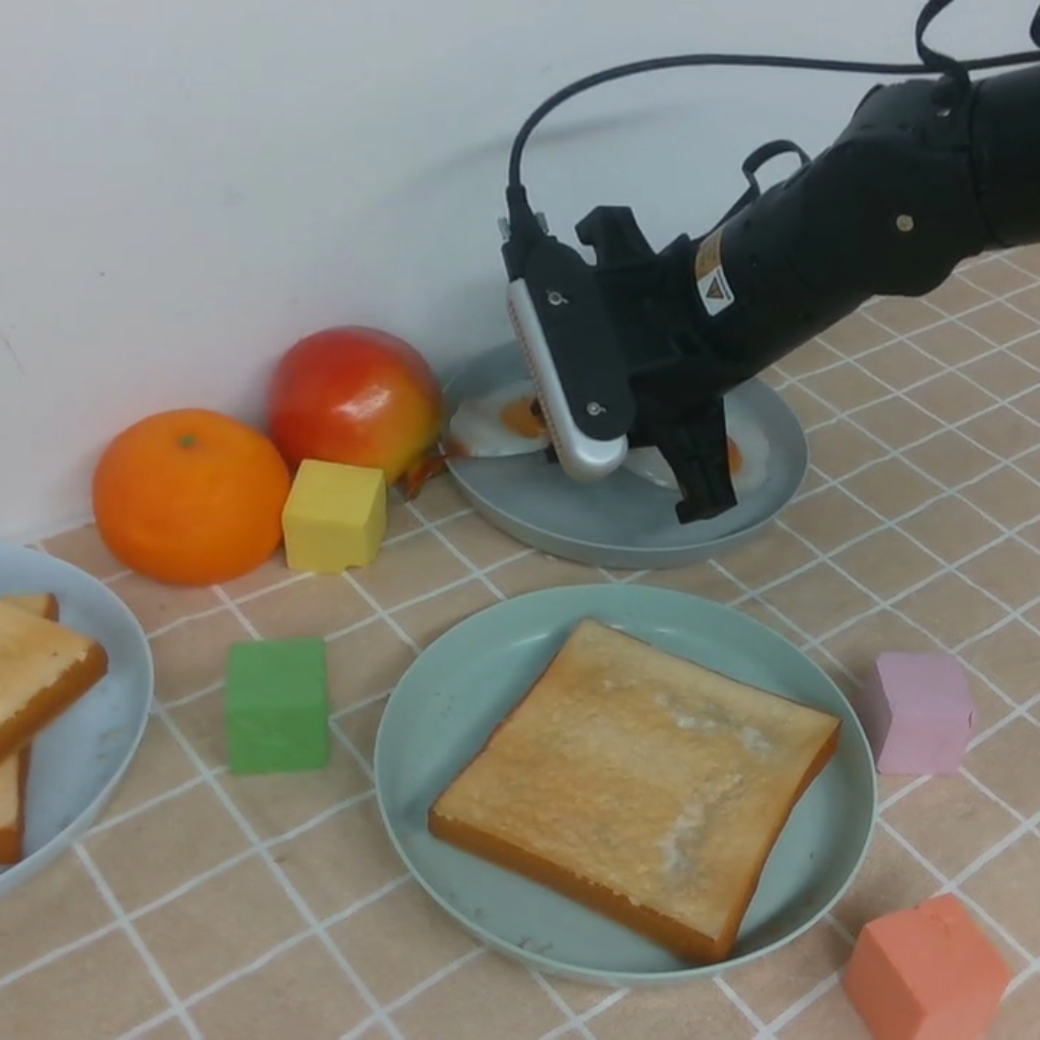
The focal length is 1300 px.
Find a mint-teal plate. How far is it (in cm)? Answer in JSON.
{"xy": [471, 676], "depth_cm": 52.8}
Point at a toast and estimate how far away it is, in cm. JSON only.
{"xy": [626, 796], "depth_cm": 47.3}
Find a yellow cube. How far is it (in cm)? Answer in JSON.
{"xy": [330, 510], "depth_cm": 55.2}
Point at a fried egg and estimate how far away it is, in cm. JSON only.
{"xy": [753, 452], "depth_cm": 67.0}
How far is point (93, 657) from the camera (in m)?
0.48
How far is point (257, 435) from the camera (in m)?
0.56
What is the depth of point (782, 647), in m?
0.55
